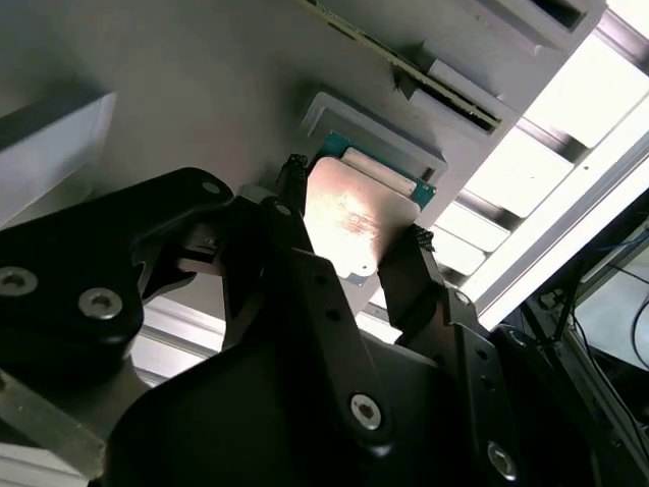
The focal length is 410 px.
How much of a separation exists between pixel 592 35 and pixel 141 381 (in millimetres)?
181

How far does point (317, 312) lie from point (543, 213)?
156 mm

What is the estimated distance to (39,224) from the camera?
0.072 metres

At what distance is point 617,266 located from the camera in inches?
42.00

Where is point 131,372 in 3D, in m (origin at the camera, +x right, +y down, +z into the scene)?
(-0.033, 0.022, 0.068)

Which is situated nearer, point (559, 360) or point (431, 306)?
point (431, 306)

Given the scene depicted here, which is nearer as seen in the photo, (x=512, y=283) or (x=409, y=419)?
(x=409, y=419)

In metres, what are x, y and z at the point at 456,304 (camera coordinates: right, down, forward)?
(0.037, 0.017, 0.114)

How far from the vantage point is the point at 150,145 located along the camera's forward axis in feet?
0.543

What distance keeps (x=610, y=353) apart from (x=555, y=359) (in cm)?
51.0

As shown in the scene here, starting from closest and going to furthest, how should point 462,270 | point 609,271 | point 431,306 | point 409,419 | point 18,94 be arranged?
point 409,419, point 431,306, point 18,94, point 462,270, point 609,271

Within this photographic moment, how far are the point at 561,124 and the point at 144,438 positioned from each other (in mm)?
182

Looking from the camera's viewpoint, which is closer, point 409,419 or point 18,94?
point 409,419

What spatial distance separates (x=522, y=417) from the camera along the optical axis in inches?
3.65

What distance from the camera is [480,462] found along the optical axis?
6.4cm

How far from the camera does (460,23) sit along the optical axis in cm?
13.8

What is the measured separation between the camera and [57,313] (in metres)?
0.060

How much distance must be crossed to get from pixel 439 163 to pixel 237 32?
0.289 ft

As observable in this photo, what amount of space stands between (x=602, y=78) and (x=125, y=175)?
0.197 meters

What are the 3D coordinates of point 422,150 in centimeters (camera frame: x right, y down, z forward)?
(3.7, -3.5, 15.3)

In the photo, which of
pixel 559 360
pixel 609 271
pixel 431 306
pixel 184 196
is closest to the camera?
pixel 184 196

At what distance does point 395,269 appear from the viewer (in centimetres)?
14.8

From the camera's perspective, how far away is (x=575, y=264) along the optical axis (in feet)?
3.468
